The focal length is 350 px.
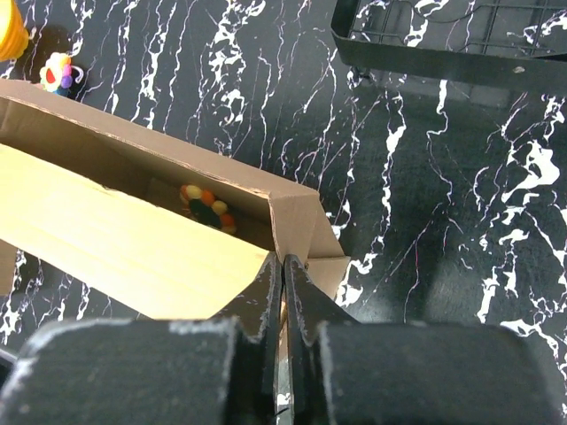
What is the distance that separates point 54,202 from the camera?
0.202 metres

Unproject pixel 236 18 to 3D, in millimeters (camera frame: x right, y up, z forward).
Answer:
(-62, 240, 416)

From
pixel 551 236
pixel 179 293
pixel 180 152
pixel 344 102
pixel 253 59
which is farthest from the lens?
pixel 253 59

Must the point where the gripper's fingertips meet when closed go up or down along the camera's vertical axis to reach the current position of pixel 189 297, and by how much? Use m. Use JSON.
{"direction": "down", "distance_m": 0.022}

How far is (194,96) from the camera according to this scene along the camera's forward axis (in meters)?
0.423

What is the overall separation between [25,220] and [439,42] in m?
0.372

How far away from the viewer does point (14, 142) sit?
0.255 m

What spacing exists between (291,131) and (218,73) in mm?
126

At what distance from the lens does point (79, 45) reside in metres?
0.502

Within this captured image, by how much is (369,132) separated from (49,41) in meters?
0.516

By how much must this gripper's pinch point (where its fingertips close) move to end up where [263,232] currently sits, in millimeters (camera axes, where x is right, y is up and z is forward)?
(-22, 3, 206)

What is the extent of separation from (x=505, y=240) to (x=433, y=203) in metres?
0.067

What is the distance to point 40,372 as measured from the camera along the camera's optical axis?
0.031m

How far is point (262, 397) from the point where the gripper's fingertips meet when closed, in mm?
90

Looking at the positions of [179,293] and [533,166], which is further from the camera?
[533,166]

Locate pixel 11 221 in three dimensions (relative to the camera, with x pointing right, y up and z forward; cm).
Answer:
(-16.4, -0.3, 20.5)

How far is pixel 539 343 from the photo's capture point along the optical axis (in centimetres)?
28.1

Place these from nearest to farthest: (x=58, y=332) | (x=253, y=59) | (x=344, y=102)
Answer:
(x=58, y=332)
(x=344, y=102)
(x=253, y=59)

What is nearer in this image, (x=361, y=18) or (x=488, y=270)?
(x=488, y=270)

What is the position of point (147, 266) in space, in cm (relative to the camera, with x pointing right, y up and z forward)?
(-7.4, -2.7, 18.4)

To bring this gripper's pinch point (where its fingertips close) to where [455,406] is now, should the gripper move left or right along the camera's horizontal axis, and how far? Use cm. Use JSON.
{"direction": "right", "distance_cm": 1.6}

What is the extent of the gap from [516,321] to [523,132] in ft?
0.537

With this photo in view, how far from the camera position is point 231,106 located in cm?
40.4

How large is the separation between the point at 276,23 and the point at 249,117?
114mm

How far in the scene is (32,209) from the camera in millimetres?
204

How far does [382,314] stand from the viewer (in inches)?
12.76

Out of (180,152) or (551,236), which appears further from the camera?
(551,236)
